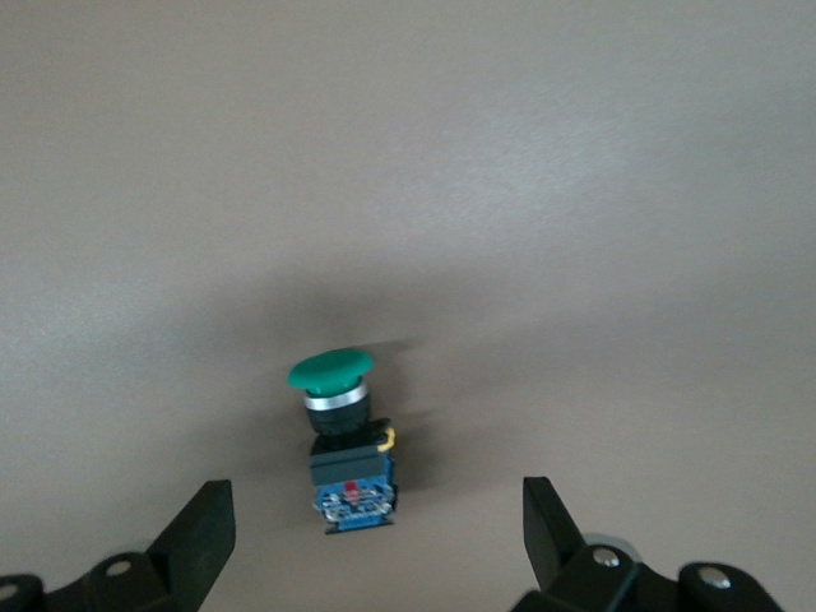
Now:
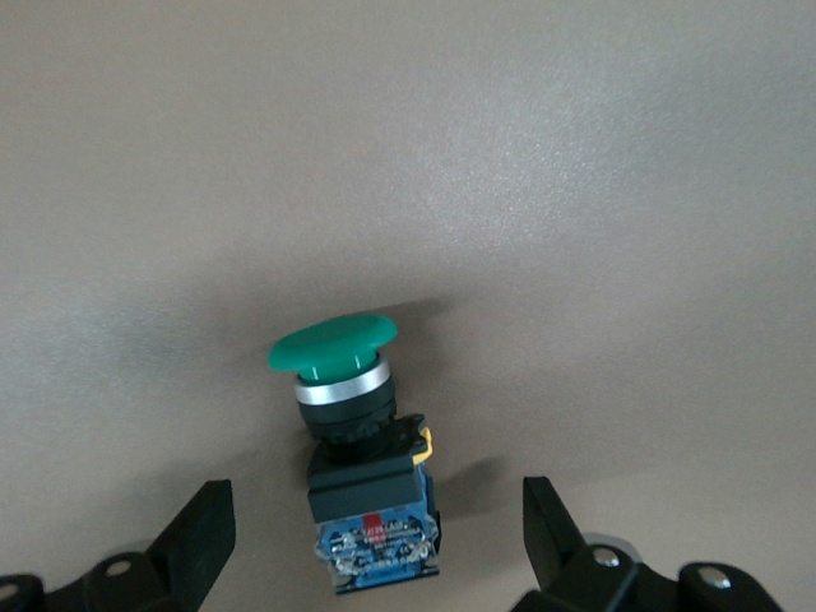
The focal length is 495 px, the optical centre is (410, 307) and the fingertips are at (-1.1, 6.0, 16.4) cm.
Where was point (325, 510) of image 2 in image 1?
[320, 478]
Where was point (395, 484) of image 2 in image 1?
[366, 464]
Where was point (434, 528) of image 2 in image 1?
[391, 494]
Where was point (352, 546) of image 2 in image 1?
[337, 502]
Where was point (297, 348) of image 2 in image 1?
[307, 373]
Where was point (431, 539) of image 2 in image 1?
[389, 502]
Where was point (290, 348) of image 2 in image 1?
[301, 373]
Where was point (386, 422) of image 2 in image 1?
[363, 423]
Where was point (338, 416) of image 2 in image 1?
[331, 418]
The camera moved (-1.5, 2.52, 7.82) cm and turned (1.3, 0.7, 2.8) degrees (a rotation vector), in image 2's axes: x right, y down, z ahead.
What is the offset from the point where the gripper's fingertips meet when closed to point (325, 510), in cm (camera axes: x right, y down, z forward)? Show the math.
In image 1: (320, 478)
Lens distortion: small
Without the rotation = (320, 478) rotated by (-1.3, -0.7, -2.8) degrees = (322, 495)
Shift in y = 495 - 510 = -15 px
Pixels from centre = 495 - 307 = 188 px
Depth = (focal length * move down - pixels from centre * move ahead) / shift = (495 * 2.52 - 188 * 7.82) / (-15) = (1247.4 - 1470.16) / (-15) = -222.76 / (-15) = 14.9 cm
Right of the camera = (x - centre x) * depth / focal length = (325 - 410) * 14.9 / 495 = -2.6 cm
Down from the camera = (y - centre y) * depth / focal length = (510 - 307) * 14.9 / 495 = 6.1 cm
From the fingertips = (right, down, depth) - fingertips = (-2.6, 6.1, 14.9) - (-1.1, 6.0, 16.4) = (-1.5, 0.1, -1.5) cm
Is that point where the fingertips would close? yes
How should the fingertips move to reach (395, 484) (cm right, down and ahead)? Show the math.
In image 1: (366, 464)
Lens distortion: small
Without the rotation = (366, 464) rotated by (-1.3, -0.7, -2.8) degrees = (368, 479)
Shift in x = 368 - 395 = -27 px
Pixels from centre = 368 - 410 = -42 px
Depth = (focal length * move right - pixels from centre * move ahead) / shift = (495 * (-1.5) - (-42) * 7.82) / (-27) = (-742.5 - (-328.44)) / (-27) = -414.06 / (-27) = 15.3 cm
Right of the camera = (x - centre x) * depth / focal length = (395 - 410) * 15.3 / 495 = -0.5 cm
Down from the camera = (y - centre y) * depth / focal length = (484 - 307) * 15.3 / 495 = 5.5 cm
From the fingertips = (right, down, depth) - fingertips = (-0.5, 5.5, 15.3) - (-1.1, 6.0, 16.4) = (0.6, -0.5, -1.1) cm
Is that point where the fingertips would close? yes
